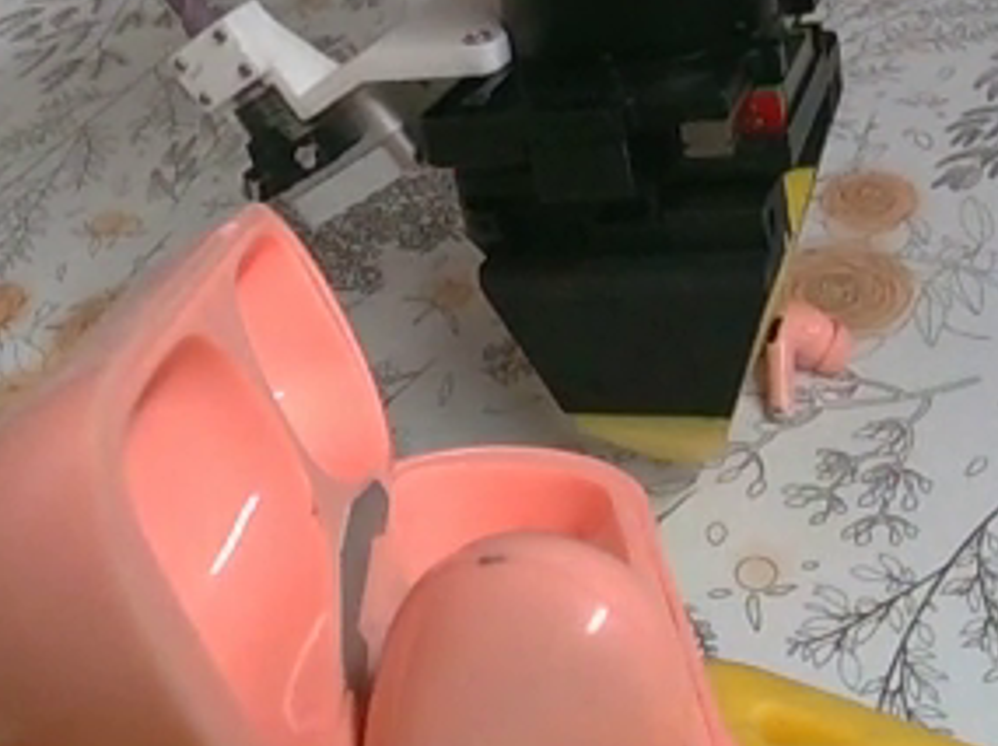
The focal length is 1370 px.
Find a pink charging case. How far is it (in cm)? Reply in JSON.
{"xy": [124, 597], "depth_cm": 5.2}
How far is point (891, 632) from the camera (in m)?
0.277
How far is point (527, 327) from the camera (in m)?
0.278
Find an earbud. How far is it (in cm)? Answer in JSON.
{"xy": [530, 688], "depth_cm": 5.9}
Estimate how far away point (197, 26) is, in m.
0.304
